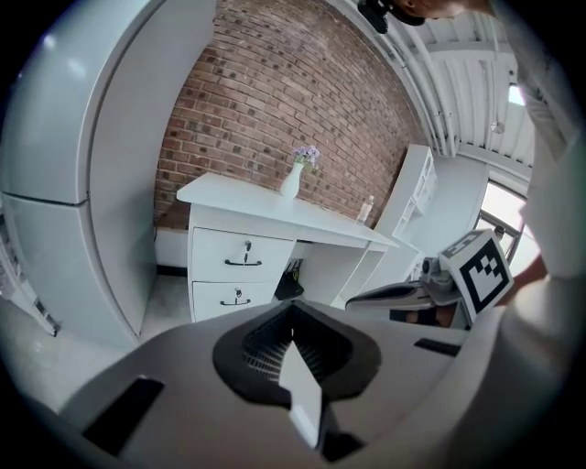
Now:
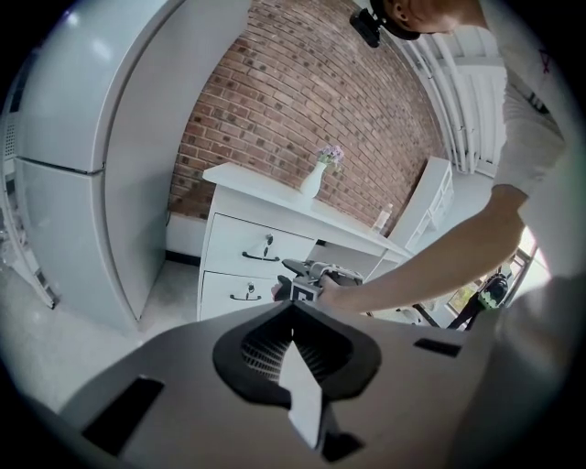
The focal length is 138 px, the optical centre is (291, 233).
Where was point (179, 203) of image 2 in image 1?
[164, 218]
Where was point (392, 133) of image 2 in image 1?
[368, 125]
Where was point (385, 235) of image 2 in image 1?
[372, 226]
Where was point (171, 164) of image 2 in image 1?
[152, 180]
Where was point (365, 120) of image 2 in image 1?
[340, 116]
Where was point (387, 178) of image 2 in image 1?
[368, 170]
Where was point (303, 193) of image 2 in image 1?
[283, 195]
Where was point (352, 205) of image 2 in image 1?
[334, 200]
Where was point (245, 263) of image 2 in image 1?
[230, 270]
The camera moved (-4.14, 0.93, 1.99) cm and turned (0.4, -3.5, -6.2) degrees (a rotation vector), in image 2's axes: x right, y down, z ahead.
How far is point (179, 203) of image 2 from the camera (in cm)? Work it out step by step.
Match in image 1: (164, 218)
Lens distortion: too large to triangulate
Depth by eye ≈ 67.5 cm
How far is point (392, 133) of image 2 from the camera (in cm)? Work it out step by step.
Match in image 1: (368, 125)
Lens distortion: too large to triangulate
Depth by eye ≈ 88.3 cm
